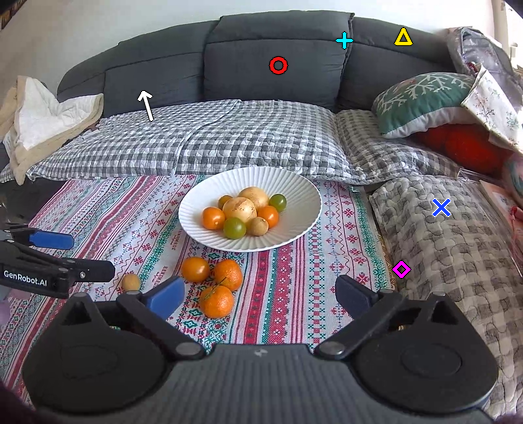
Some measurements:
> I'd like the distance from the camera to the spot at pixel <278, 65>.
30.3 inches.
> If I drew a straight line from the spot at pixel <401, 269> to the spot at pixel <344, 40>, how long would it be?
33.1 inches.
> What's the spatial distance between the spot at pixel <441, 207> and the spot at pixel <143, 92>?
46.6 inches.
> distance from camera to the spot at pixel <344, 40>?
26.5 inches.
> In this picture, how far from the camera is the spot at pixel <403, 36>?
23.8 inches.
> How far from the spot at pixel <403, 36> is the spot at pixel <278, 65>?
20.7 inches.
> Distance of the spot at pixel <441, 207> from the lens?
11.1 inches.
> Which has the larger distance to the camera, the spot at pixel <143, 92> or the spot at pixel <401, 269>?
The spot at pixel <143, 92>.
